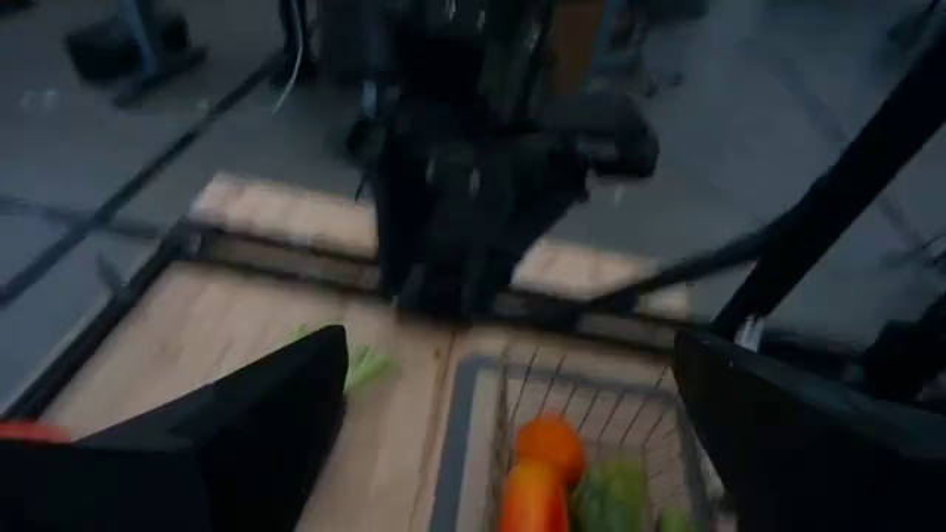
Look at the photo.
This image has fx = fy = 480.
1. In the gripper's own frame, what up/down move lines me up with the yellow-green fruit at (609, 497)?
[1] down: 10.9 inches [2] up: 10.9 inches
1
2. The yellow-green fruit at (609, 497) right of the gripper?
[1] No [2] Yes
2
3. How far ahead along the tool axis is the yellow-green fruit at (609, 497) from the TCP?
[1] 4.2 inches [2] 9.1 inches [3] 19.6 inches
2
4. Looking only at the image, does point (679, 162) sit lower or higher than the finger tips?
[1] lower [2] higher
2
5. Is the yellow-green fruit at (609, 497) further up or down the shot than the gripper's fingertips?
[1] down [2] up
1
